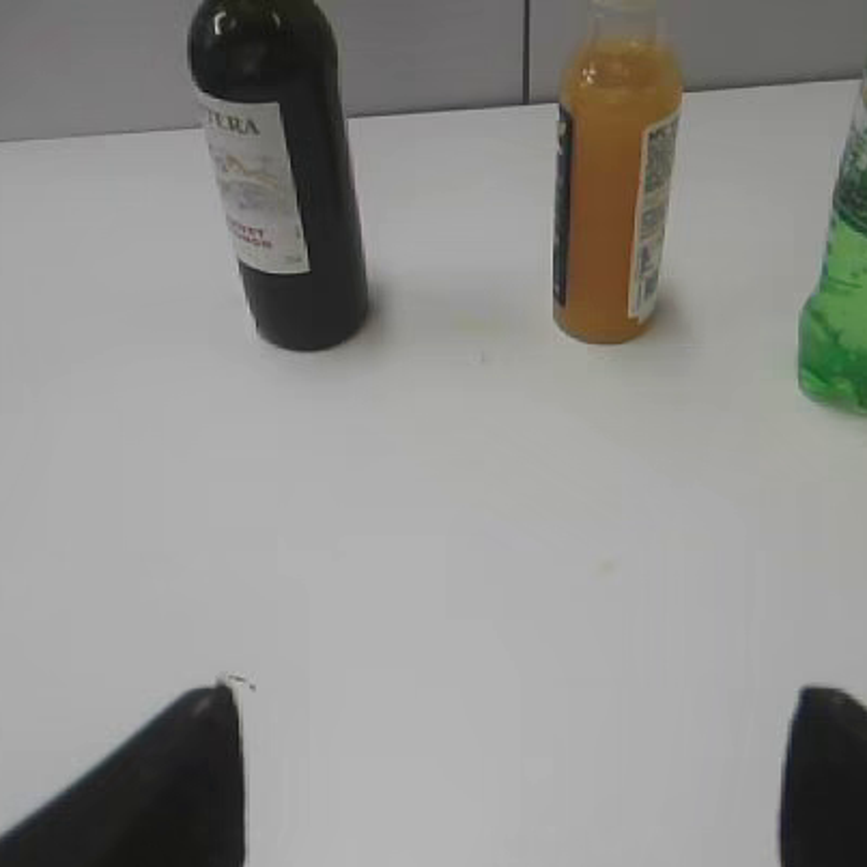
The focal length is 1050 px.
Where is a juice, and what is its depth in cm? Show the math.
Position in the image: (614, 181)
Edges: (557, 169), (671, 174)
Span in pixels = sqrt((671 - 557)^2 + (174 - 169)^2) = 114 px
Physical span: about 4.8 cm
Distance from the camera = focal length * physical span / span in pixels = 1050 * 4.8 / 114 = 44.2 cm
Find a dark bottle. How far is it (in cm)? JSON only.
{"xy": [280, 177], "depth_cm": 44.2}
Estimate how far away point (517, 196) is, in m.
0.604
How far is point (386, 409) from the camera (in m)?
0.486
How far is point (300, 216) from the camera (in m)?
0.458
